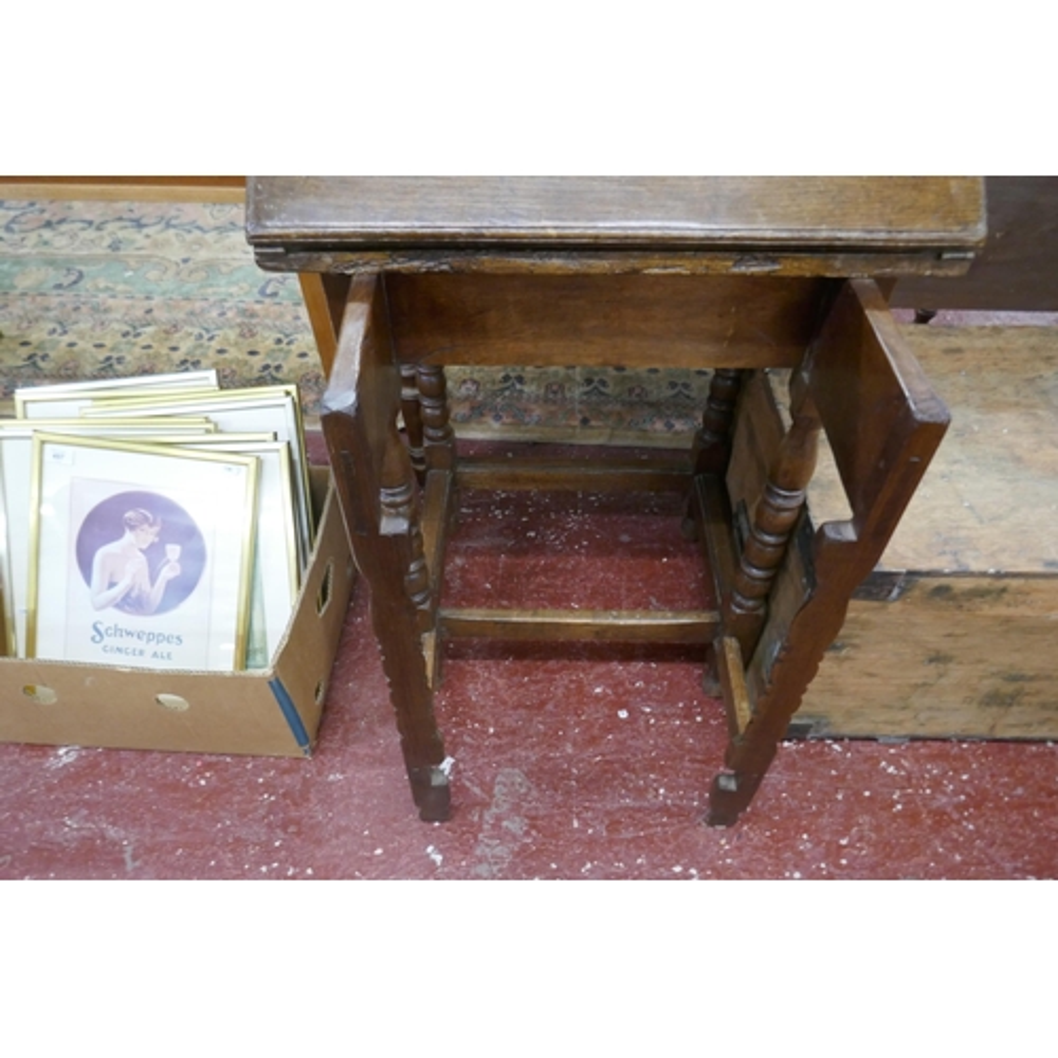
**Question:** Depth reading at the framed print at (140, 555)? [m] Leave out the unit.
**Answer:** 1.69

